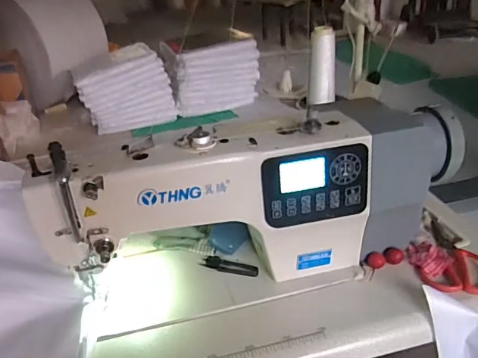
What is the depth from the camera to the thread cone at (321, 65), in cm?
99.8
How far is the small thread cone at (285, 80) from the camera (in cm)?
112.5
